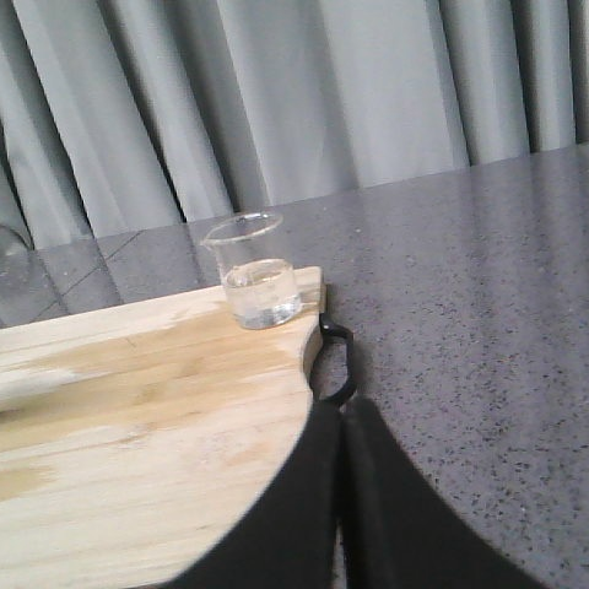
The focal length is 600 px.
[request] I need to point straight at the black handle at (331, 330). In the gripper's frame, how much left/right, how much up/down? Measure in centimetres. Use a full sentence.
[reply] To line the gripper up with the black handle at (331, 330) in its own frame, it should move 0.7 centimetres to the left and 8.3 centimetres down.
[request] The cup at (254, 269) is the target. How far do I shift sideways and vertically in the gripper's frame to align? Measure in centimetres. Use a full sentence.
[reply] To line the gripper up with the cup at (254, 269) in its own frame, it should move 5.3 centimetres to the left and 4.7 centimetres down.
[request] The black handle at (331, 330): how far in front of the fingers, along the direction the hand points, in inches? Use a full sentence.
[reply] Along the tool axis, the black handle at (331, 330) sits beyond the tool tip by 9.0 inches.
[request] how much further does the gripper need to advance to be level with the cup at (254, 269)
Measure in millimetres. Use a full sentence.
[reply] For the fingertips to be even with the cup at (254, 269), the arm must advance 237 millimetres.
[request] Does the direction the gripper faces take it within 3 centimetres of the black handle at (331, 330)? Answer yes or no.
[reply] no
